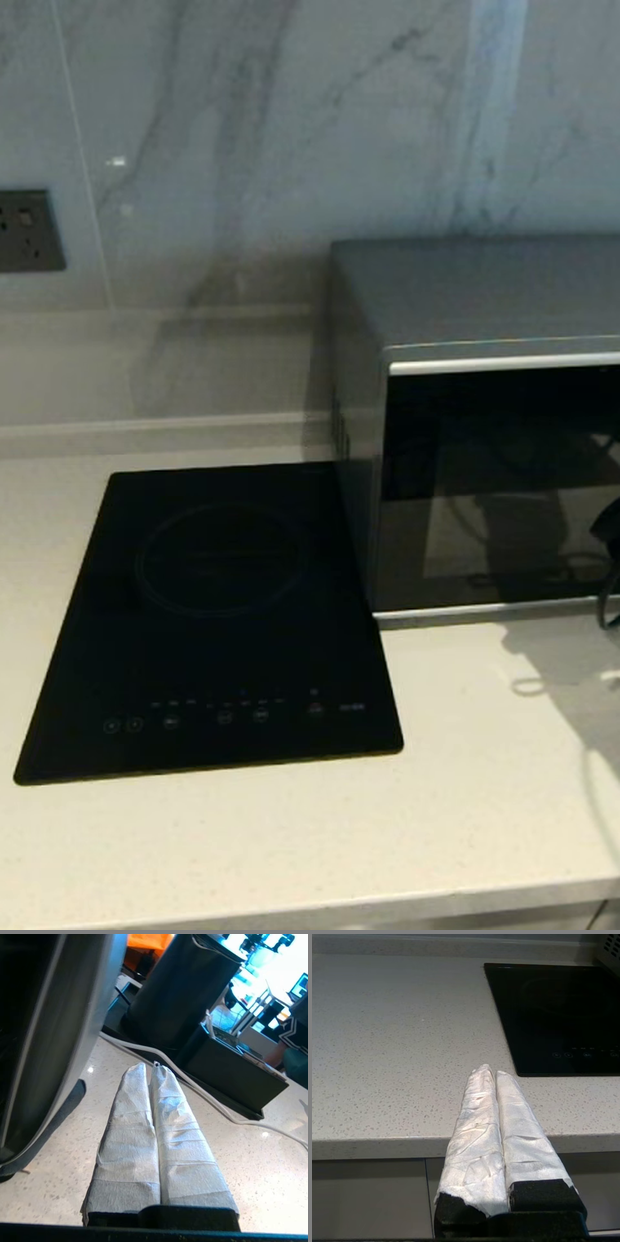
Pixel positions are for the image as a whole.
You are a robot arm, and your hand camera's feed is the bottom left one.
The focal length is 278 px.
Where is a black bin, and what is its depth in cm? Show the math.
Location: (179, 989)
Endpoints: (150, 974), (205, 1012)
Apparent size = √((205 − 150)² + (1012 − 974)²) = 67 px
Actual size ≈ 11.4 cm
Distance from the camera = focal length × actual size / apparent size = 278 × 11.4 / 67 = 47.3 cm
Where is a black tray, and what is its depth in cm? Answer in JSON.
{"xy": [230, 1075], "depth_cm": 47.9}
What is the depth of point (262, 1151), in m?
0.464
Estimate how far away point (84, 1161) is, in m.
0.308
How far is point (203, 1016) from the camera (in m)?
0.477
